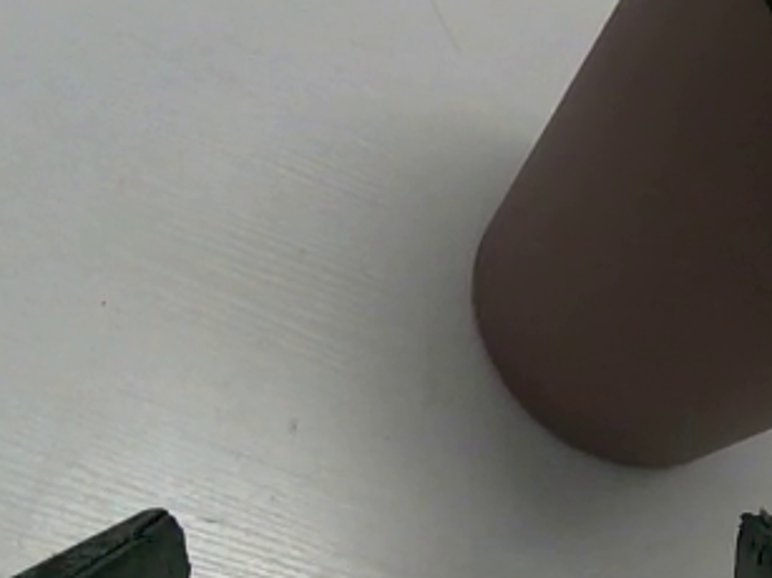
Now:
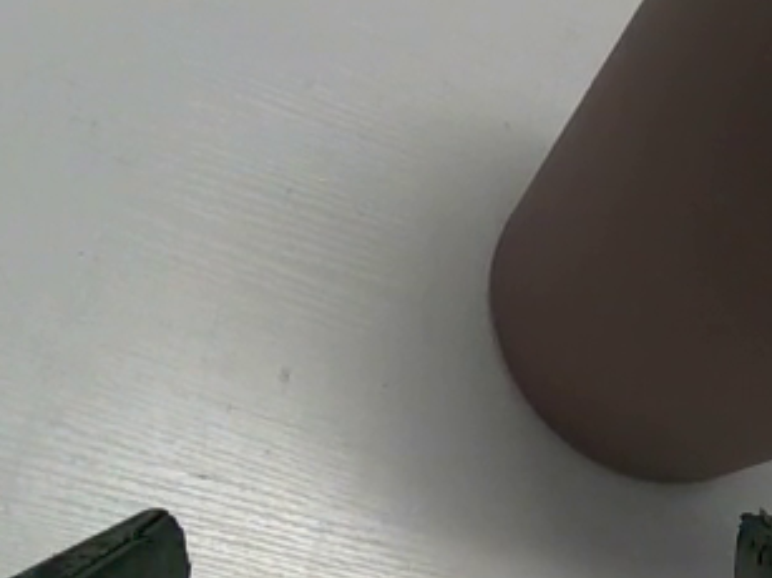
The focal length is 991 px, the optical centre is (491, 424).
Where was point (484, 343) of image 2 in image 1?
[483, 402]
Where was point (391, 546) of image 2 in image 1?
out of view
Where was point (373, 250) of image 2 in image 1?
[381, 310]
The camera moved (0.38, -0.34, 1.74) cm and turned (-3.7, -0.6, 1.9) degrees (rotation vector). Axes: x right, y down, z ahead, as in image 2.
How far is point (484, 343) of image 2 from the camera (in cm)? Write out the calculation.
In image 1: (483, 402)
Lens distortion: small
Without the rotation = (483, 402) rotated by (3.7, 0.6, -1.9) degrees = (492, 338)
Shift in x = 492 − 484 = 8 px, too small to triangulate
Depth ≈ 42.0 cm
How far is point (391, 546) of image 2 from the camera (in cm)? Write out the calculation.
In image 1: out of view, so can't triangulate
Depth ≈ 38.1 cm
